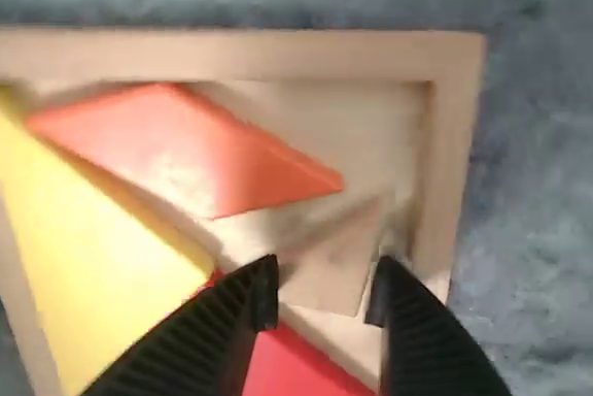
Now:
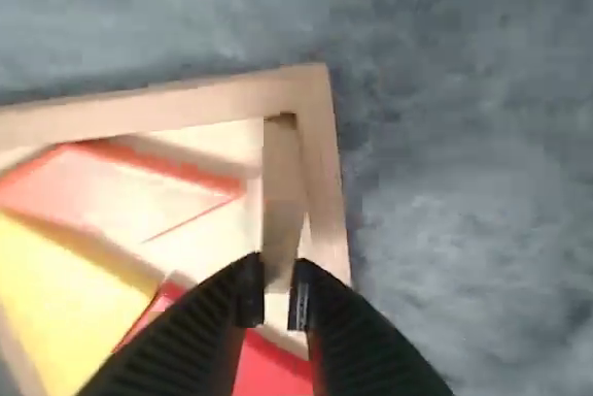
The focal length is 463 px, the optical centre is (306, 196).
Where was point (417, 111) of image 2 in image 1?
[565, 1]
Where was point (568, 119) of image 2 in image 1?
out of view
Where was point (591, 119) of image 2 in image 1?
out of view
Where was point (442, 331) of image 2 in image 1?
[571, 292]
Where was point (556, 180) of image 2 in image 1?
out of view
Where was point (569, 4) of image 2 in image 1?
out of view
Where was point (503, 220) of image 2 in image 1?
out of view
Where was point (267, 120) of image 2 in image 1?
moved
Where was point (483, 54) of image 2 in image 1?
out of view
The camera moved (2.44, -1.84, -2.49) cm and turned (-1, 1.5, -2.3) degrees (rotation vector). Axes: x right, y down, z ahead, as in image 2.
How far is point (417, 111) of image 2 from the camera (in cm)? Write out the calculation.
In image 1: (565, 1)
Lens distortion: small
With the camera's turn undone = (565, 1) rotated by (1, -1.5, 2.3) degrees = (559, 5)
Disparity in x = 559 - 417 = 142 px
Pixels from centre = 559 - 306 = 253 px
Depth = (focal length * move right - pixels from centre * move ahead) / disparity = (463 * 2.44 - 253 * (-2.49)) / 142 = (1129.72 - (-629.97)) / 142 = 1759.69 / 142 = 12.4 cm
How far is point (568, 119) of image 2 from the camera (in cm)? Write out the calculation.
In image 1: out of view, so can't triangulate
Depth: about 12.5 cm
